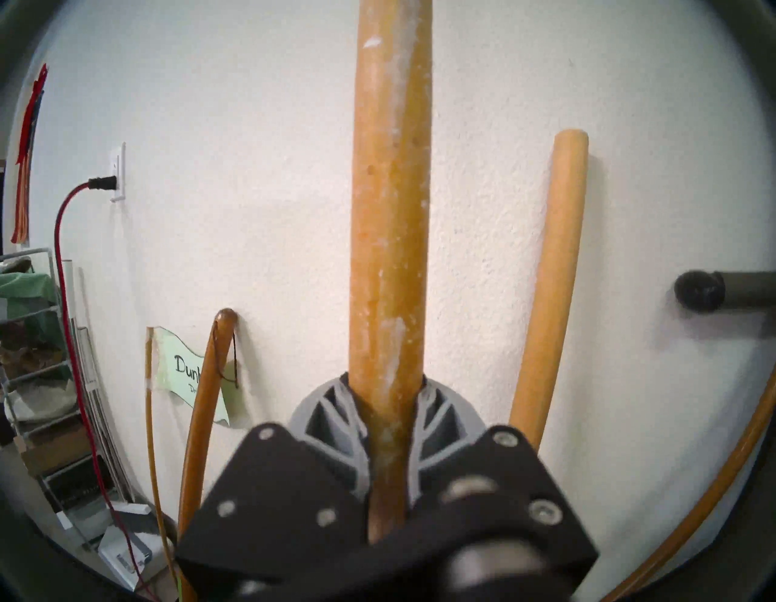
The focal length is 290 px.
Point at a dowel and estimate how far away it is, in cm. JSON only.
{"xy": [554, 273], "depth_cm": 23.0}
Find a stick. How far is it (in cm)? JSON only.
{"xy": [391, 209], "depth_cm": 8.4}
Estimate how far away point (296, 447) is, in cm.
7.2
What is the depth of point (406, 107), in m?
0.083
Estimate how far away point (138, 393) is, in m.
0.627
